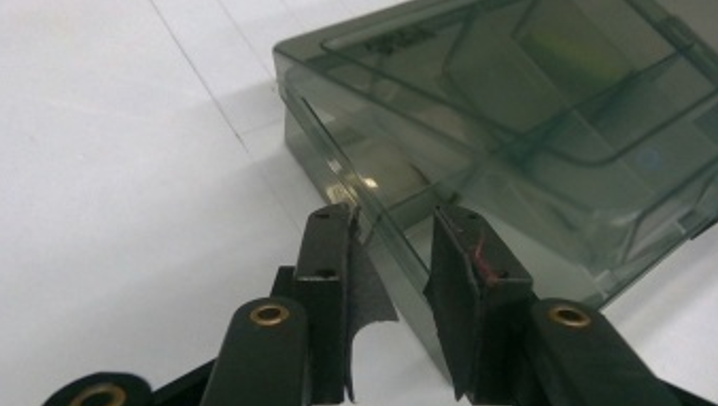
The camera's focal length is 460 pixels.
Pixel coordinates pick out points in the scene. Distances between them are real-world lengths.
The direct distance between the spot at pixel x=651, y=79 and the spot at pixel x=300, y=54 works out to 6.4 inches.
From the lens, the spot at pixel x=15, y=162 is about 6.9 inches away.
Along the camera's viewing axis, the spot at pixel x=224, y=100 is 8.2 inches out.
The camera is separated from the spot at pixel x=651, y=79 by 8.5 inches.
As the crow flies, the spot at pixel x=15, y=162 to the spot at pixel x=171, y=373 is 4.1 inches.
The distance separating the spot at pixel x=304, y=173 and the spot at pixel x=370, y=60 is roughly 2.1 inches.
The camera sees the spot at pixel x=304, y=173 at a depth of 7.8 inches.
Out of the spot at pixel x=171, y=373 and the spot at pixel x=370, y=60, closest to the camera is the spot at pixel x=171, y=373.
